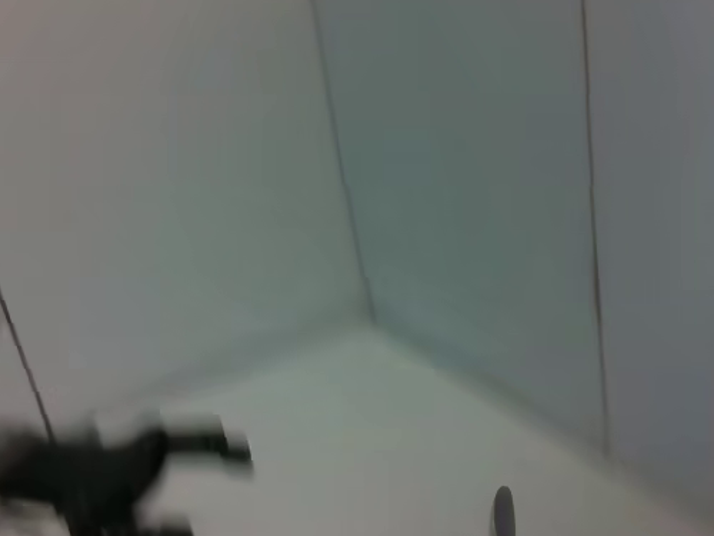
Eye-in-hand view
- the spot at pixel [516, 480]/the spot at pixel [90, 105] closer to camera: the spot at pixel [516, 480]
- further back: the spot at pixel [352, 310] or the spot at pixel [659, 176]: the spot at pixel [352, 310]
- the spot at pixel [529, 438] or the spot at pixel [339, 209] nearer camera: the spot at pixel [529, 438]
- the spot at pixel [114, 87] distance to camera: 0.881m
